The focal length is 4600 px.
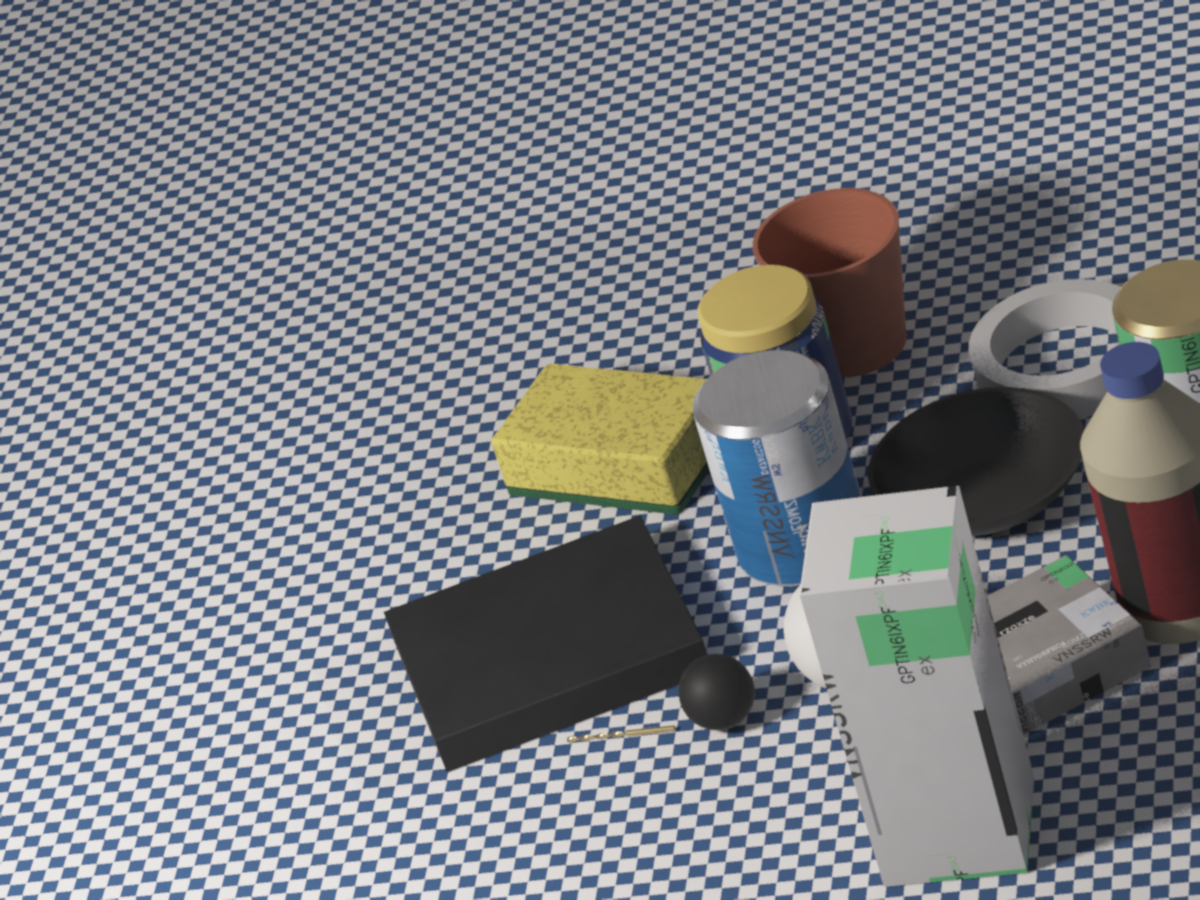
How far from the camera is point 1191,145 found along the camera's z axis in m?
2.711

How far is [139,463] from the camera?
2.722m

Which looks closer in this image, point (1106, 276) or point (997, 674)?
point (997, 674)

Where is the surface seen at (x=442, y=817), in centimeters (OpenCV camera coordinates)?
(-8.2, 19.1, 239.7)

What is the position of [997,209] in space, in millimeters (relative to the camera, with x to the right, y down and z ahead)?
(234, -141, 2708)

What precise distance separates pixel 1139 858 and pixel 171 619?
24.51 inches

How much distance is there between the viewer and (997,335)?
2.578 meters

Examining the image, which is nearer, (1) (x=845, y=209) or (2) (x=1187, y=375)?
(2) (x=1187, y=375)

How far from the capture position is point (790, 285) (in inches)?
99.25

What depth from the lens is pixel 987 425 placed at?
2.522 m

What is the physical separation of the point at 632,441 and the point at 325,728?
0.776 feet

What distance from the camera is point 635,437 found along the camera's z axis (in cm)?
254.9

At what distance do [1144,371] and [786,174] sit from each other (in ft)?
1.801

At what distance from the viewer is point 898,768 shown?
2.220 metres

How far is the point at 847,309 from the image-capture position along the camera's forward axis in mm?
2575

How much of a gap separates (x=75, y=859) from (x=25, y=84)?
82.0 centimetres

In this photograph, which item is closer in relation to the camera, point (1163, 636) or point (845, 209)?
point (1163, 636)

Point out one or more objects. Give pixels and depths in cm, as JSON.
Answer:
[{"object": "can", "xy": [773, 456], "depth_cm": 241.7}, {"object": "cup", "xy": [845, 269], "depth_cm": 255.5}]
